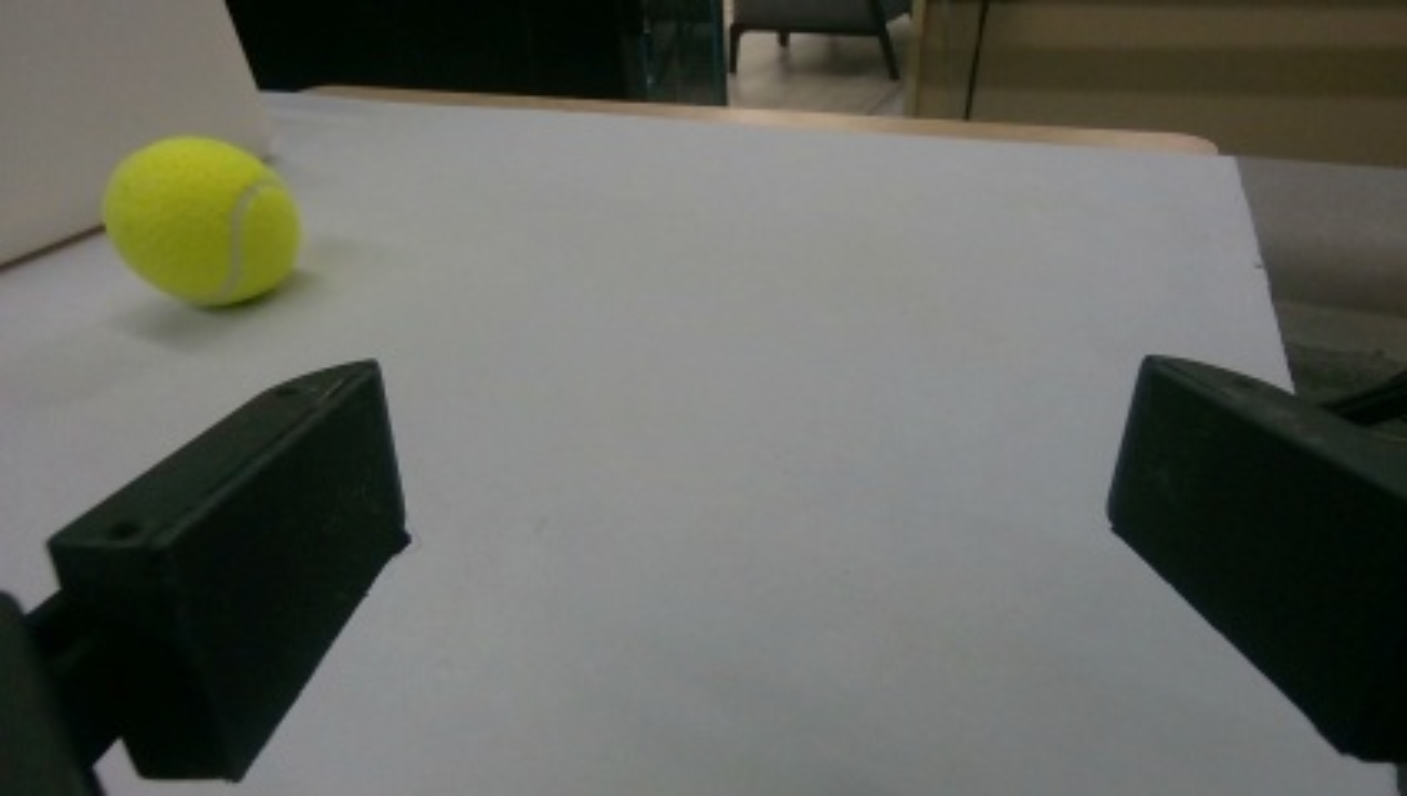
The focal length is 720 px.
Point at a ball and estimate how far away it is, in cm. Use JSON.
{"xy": [197, 203], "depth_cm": 27.0}
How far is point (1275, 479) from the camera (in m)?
0.070
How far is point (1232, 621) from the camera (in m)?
0.075
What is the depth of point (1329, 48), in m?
1.194
